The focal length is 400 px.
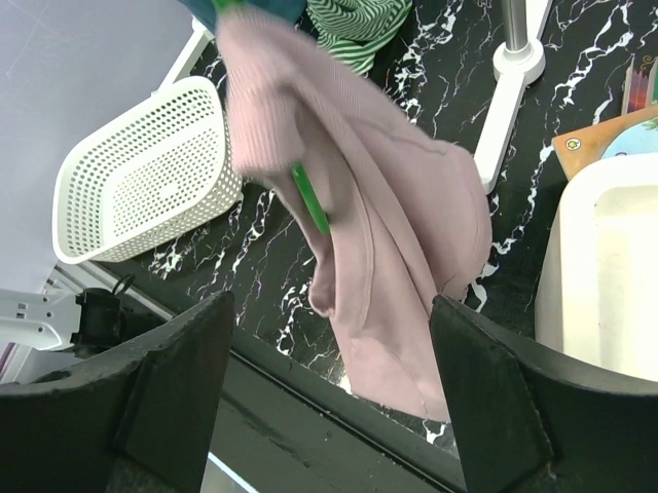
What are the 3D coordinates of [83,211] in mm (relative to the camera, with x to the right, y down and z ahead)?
(-452, -72, 724)

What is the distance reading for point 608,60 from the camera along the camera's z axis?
18.52 inches

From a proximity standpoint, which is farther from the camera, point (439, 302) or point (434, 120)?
point (434, 120)

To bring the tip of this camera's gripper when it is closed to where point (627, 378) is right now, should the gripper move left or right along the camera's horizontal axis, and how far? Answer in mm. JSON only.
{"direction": "right", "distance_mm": 55}

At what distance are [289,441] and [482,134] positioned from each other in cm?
44.1

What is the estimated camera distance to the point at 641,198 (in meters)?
0.180

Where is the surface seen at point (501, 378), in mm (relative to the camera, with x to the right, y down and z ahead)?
(36, 28, 87)

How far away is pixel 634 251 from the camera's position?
189 millimetres

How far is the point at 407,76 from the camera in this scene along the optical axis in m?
0.577

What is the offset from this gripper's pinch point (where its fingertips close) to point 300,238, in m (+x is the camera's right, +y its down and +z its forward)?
(-0.044, -0.036, 0.422)

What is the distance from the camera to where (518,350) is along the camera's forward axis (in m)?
0.090

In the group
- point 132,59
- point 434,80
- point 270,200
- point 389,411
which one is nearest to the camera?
point 389,411

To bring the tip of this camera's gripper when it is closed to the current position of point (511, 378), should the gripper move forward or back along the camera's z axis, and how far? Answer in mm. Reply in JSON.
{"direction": "back", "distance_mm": 67}

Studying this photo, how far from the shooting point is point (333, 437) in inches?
18.53

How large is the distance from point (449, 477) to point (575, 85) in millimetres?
470

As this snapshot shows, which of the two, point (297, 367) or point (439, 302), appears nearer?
point (439, 302)

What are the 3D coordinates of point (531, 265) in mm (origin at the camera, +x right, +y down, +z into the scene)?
(218, 16, 441)

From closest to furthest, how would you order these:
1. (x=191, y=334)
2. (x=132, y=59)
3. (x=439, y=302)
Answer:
(x=191, y=334) → (x=439, y=302) → (x=132, y=59)

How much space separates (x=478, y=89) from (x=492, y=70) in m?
0.032

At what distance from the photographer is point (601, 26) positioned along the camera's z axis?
1.591 feet

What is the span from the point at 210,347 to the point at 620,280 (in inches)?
7.51

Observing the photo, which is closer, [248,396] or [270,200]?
[248,396]

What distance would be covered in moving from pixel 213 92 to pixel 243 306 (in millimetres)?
328

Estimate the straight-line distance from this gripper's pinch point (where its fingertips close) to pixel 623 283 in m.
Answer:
0.148

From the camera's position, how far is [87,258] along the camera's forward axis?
2.012ft

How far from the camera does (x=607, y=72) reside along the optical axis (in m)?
0.467
